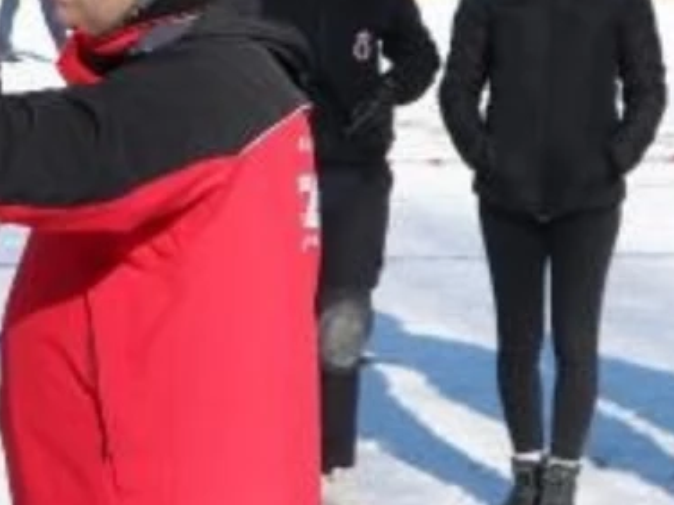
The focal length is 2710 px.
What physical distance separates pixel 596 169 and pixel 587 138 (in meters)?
0.09

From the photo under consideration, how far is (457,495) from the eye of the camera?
832 centimetres

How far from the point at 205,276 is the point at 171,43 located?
1.00 ft

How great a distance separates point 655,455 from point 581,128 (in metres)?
1.76

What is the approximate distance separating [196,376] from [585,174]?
403 centimetres

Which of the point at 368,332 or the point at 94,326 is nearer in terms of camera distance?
the point at 94,326

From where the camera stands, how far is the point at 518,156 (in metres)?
7.54

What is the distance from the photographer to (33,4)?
27700mm

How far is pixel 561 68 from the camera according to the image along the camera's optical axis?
24.7ft

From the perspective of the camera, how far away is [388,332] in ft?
36.0

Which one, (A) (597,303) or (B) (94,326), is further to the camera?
(A) (597,303)

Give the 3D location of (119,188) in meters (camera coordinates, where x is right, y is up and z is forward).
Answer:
(-0.27, 0.08, 3.31)

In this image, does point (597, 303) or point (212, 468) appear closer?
point (212, 468)

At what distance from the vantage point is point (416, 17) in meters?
7.90

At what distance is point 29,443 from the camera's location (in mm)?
3734

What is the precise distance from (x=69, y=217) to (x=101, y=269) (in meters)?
0.30

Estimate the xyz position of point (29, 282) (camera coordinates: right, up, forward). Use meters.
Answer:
(-0.42, -0.04, 3.73)

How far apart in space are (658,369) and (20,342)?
6710mm

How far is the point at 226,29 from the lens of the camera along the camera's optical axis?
3.54 meters

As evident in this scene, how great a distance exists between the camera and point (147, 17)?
3553 mm

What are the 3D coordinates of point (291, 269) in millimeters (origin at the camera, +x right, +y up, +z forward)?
(-61, -23, 3637)
